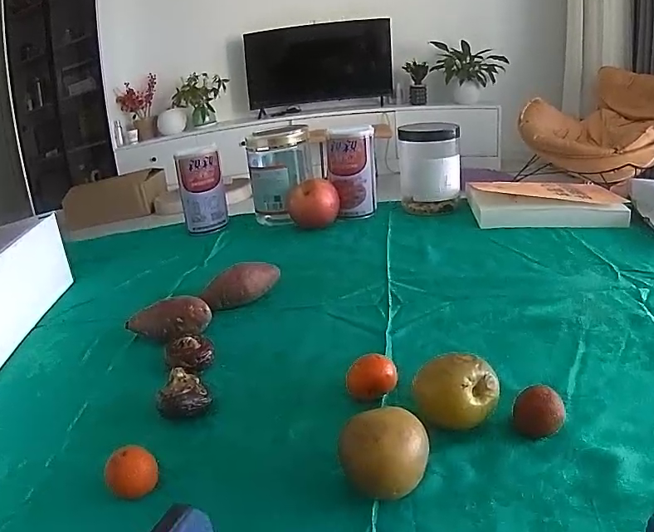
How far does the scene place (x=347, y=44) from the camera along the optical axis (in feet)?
9.33

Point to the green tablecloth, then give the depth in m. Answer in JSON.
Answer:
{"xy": [502, 305], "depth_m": 0.425}

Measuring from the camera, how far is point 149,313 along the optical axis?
438 mm

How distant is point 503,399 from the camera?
0.31 m

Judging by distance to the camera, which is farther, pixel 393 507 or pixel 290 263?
pixel 290 263

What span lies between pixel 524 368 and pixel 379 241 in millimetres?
292

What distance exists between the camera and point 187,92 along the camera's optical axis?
3.00 meters

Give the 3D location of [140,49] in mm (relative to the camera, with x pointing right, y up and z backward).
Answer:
(-1243, 1424, -2969)

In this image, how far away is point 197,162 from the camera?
678 mm

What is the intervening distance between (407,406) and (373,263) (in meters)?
0.24

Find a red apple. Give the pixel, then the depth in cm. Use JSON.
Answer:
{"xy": [313, 203], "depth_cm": 64.0}

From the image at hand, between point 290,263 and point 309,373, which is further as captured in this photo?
point 290,263

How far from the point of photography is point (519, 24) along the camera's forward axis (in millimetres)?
2667

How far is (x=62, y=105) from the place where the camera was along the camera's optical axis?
3035 millimetres

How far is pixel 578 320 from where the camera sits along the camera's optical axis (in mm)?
389

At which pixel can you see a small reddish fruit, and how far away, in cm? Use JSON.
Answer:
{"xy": [537, 411], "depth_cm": 26.7}

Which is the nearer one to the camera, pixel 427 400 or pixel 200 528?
pixel 200 528

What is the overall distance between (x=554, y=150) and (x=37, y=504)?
2.05 m

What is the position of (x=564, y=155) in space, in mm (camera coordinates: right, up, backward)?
(914, 473, -1852)

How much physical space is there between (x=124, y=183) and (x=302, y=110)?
1130 millimetres
